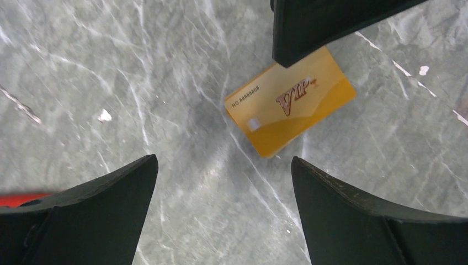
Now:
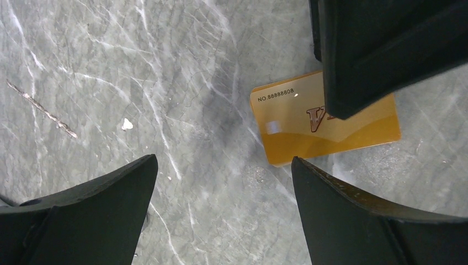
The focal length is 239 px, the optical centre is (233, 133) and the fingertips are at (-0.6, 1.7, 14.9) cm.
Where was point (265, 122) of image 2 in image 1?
[244, 122]
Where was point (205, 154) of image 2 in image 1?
[185, 154]
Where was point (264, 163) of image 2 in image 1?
[241, 166]
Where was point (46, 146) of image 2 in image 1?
out of view
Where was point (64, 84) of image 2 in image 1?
[34, 64]
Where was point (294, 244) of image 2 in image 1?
[259, 242]
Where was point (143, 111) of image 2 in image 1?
[125, 104]
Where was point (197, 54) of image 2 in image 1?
[191, 59]
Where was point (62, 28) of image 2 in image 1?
[42, 4]
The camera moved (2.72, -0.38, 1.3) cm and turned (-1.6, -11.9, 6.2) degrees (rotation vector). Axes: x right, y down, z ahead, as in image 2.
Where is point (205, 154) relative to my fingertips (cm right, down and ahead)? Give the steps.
Match in image 1: (185, 154)
Lens distortion: small
Corrected for the turn = (185, 154) rotated by (1.6, 11.9, -6.2) degrees = (237, 149)
Shift in x = 237 - 205 = 32 px
Pixels from centre = 237 - 233 = 4 px
Depth = (focal length * move right - pixels from centre * move ahead) / shift = (239 * 2.72 - 4 * 1.3) / 32 = (650.08 - 5.2) / 32 = 644.88 / 32 = 20.2 cm
Right of the camera = (x - centre x) * depth / focal length = (205 - 233) * 20.2 / 239 = -2.4 cm
Down from the camera = (y - centre y) * depth / focal length = (154 - 133) * 20.2 / 239 = 1.8 cm
Offset = (right, down, depth) - fingertips = (-2.4, 1.8, 20.2) - (-0.6, 1.7, 14.9) = (-1.8, 0.1, 5.3) cm
Is that point where the fingertips would close? no
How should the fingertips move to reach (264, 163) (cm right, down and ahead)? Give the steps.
Match in image 1: (241, 166)
Lens distortion: small
Corrected for the turn = (241, 166) rotated by (1.6, 11.9, -6.2) degrees = (295, 156)
Shift in x = 295 - 264 = 31 px
Pixels from centre = 295 - 233 = 62 px
Depth = (focal length * move right - pixels from centre * move ahead) / shift = (239 * 2.72 - 62 * 1.3) / 31 = (650.08 - 80.6) / 31 = 569.48 / 31 = 18.4 cm
Right of the camera = (x - centre x) * depth / focal length = (264 - 233) * 18.4 / 239 = 2.4 cm
Down from the camera = (y - centre y) * depth / focal length = (163 - 133) * 18.4 / 239 = 2.3 cm
Offset = (right, down, depth) - fingertips = (2.4, 2.3, 18.4) - (-0.6, 1.7, 14.9) = (3.0, 0.6, 3.5) cm
Is that point where the fingertips would close? no
